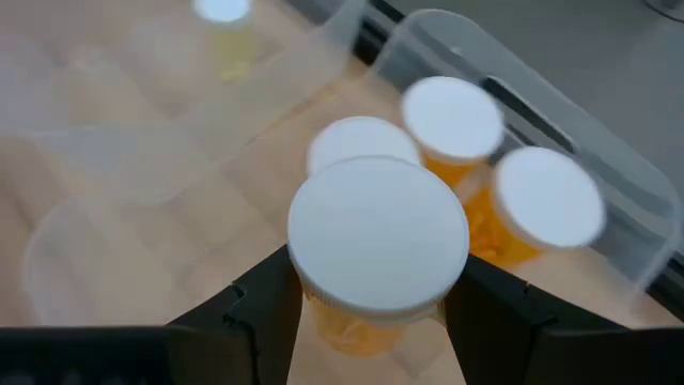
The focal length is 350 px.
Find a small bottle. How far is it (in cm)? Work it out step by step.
Pixel: (359, 135)
Endpoints: (309, 148), (410, 138)
Span in pixels = √((410 - 309)² + (148 - 138)²) = 101 px
Real span ≈ 4.2 cm
Distance = focal length · real span / span in pixels = 350 · 4.2 / 101 = 14.6 cm
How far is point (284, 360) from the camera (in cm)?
8.3
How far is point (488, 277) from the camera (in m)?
0.079
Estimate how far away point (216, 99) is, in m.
0.229
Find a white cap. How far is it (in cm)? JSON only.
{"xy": [378, 224], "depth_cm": 8.3}
